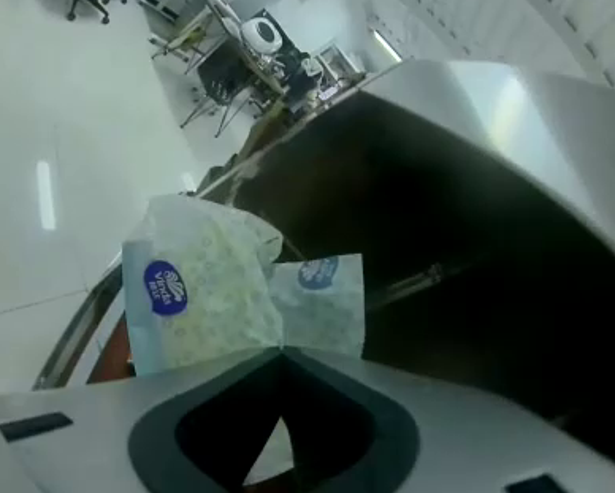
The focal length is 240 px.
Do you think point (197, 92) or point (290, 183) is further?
point (197, 92)

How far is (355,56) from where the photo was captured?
3376mm

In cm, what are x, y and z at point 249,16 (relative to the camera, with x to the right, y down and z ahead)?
(-66.7, -285.2, 216.8)

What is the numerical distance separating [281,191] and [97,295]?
660 millimetres

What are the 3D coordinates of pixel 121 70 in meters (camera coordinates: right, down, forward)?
(-1.365, -1.290, 1.196)

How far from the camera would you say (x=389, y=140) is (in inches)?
12.82

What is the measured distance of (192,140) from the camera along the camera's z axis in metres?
1.626

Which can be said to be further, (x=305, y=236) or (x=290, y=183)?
(x=305, y=236)

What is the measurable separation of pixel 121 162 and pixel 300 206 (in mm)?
1221

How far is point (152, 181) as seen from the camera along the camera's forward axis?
117.4 centimetres

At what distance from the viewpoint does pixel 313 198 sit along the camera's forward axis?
39.3 cm

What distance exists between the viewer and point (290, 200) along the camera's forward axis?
0.393 m

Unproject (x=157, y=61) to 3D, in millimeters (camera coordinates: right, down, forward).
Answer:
(-1379, -1724, 1607)

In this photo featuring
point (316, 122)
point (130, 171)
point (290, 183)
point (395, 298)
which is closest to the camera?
point (316, 122)

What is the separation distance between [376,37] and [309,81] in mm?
1512

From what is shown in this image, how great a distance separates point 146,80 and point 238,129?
112.6 centimetres

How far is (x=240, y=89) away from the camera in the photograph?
2.023m

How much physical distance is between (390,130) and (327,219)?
0.595ft

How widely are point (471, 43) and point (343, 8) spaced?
1988 millimetres

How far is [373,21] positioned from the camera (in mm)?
2824

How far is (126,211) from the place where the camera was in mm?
960

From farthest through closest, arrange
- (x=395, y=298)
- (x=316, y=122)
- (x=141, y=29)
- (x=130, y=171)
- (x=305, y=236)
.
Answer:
(x=141, y=29), (x=130, y=171), (x=395, y=298), (x=305, y=236), (x=316, y=122)

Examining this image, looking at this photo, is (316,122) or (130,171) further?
(130,171)
